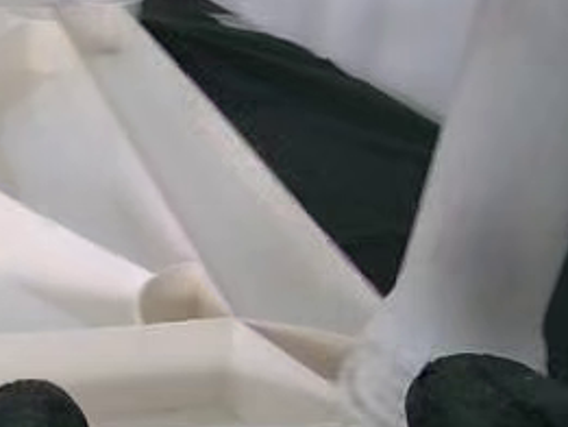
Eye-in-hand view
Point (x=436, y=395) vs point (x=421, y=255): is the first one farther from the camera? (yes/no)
No.

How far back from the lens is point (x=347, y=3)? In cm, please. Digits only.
79.0

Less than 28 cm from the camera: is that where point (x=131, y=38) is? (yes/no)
No.

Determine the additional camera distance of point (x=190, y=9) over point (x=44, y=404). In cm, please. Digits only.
81.2

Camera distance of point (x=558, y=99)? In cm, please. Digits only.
22.2

